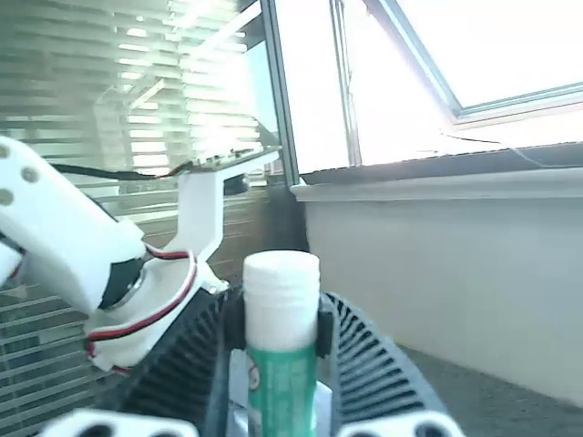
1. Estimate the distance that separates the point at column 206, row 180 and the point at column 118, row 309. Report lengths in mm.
61 mm.
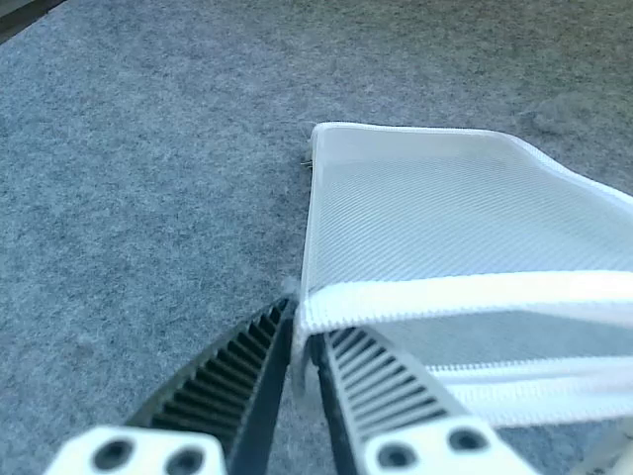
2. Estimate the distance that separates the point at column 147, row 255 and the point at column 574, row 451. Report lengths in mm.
231 mm.
